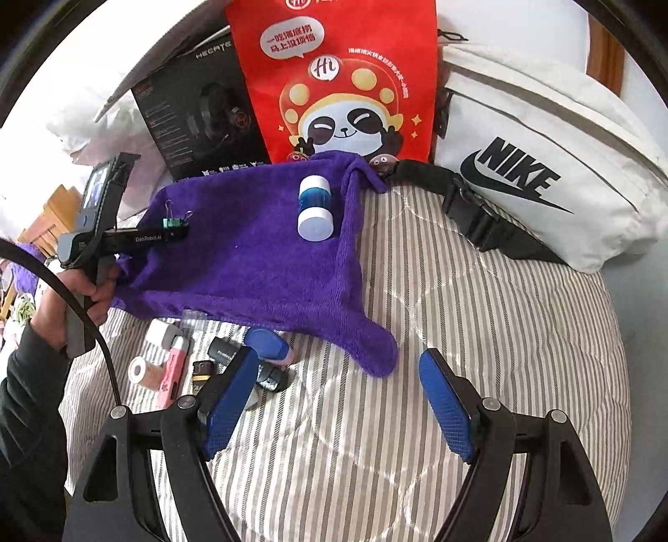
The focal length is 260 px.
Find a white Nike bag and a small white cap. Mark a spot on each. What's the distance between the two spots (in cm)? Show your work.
White Nike bag: pixel (509, 102), depth ≈ 17.0 cm
Small white cap: pixel (316, 221), depth ≈ 24.2 cm
Gap in the image plane ≈ 23.2 cm
Depth gap = 24.2 - 17.0 = 7.2 cm
Distance = sqrt(gap in the image plane^2 + depth gap^2) = sqrt(23.2^2 + 7.2^2) = 24.3 cm
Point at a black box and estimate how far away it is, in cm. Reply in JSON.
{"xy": [193, 104], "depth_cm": 26.0}
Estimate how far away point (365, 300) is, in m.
0.228
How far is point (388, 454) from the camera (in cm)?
15.5
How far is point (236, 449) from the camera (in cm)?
16.5
